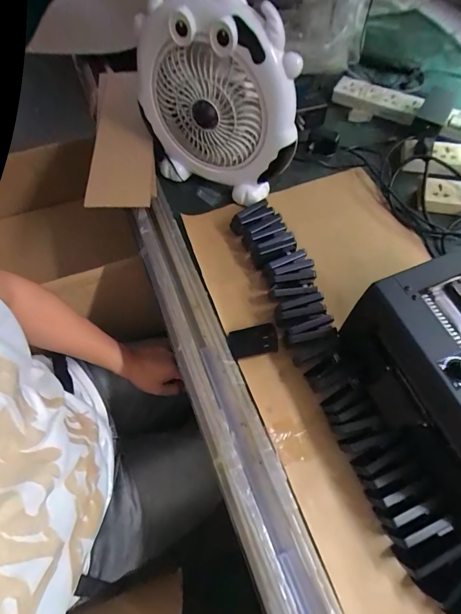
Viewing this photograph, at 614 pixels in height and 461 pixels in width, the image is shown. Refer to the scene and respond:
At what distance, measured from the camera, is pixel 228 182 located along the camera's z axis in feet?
1.92

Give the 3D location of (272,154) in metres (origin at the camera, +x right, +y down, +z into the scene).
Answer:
(0.063, -0.228, 0.503)

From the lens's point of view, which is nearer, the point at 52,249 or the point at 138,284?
the point at 138,284

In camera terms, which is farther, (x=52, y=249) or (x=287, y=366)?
(x=52, y=249)

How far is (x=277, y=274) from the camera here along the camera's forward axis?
49.2 cm

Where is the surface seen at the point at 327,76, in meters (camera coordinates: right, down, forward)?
(0.183, -0.437, 0.637)

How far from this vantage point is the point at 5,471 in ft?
0.90

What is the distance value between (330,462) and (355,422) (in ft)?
0.21

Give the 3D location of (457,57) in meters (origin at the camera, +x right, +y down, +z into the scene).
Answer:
(0.523, -0.576, 0.774)

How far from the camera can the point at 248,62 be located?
41.9 centimetres

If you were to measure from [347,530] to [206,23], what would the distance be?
2.023 feet

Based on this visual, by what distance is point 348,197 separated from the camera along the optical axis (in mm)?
585

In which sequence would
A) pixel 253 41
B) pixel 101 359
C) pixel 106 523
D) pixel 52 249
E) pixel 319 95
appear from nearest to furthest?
pixel 253 41, pixel 106 523, pixel 101 359, pixel 319 95, pixel 52 249

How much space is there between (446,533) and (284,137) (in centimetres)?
51.4

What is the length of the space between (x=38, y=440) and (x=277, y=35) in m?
0.51

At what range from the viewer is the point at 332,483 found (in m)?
0.40

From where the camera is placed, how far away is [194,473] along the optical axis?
22.00 inches

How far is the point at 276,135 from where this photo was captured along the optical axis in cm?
48.1

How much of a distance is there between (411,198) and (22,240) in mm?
922

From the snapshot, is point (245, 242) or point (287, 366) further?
point (245, 242)

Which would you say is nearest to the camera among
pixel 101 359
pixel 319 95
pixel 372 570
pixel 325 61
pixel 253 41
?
pixel 372 570

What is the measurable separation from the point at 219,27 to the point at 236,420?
0.48 meters

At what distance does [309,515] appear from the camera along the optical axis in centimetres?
38.5
